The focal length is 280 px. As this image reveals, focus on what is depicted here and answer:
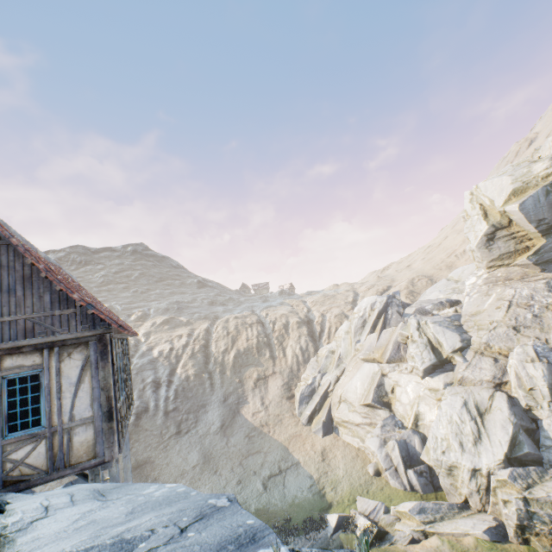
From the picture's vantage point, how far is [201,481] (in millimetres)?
21250

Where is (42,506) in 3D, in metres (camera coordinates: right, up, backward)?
(-4.06, -4.02, -4.81)

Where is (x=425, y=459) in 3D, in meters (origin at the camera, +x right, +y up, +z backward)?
(9.51, -11.65, -17.55)

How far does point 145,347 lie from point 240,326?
587 inches

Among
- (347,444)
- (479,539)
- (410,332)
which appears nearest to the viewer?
(479,539)

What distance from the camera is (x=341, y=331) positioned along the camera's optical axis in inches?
1396

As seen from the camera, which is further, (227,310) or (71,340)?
(227,310)

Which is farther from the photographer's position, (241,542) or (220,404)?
(220,404)

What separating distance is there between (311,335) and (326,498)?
973 inches

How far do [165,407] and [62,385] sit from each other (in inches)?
1050

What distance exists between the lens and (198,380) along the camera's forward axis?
111 feet

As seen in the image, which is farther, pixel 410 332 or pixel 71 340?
pixel 410 332

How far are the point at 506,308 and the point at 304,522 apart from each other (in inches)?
797

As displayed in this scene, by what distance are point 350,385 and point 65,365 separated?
2438 centimetres

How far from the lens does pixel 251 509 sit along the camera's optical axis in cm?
1817

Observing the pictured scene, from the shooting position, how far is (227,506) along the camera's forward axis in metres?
3.92

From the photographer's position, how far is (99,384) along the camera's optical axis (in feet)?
22.4

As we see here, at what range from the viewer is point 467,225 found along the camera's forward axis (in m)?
27.4

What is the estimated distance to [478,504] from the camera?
14.4m

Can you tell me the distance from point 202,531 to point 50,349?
5.65m

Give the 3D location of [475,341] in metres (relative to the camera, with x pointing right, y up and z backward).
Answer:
(15.06, -4.91, -20.81)

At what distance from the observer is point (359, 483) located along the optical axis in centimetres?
1847

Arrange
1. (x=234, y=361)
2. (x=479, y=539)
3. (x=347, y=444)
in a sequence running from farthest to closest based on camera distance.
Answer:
(x=234, y=361) → (x=347, y=444) → (x=479, y=539)
